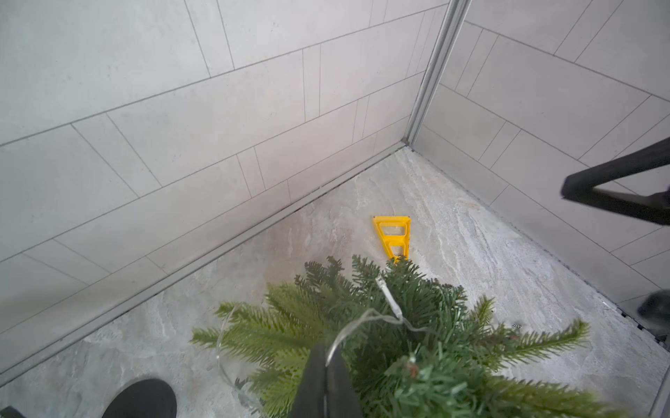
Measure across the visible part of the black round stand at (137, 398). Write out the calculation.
Actual span ≈ 9.5 cm
Edge pixels: (114, 398), (175, 398)
Span in pixels = 175 − 114 = 61 px
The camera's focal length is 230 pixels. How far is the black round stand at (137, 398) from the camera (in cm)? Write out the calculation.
Distance from the camera = focal length × actual span ÷ span in pixels = 230 × 9.5 ÷ 61 = 35.8 cm
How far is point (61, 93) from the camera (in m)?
0.261
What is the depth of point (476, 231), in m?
0.589
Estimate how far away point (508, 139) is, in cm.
57.9
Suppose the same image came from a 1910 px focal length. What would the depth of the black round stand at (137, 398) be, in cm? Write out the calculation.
Distance from the camera = focal length × actual span ÷ span in pixels = 1910 × 9.5 ÷ 61 = 297.5 cm
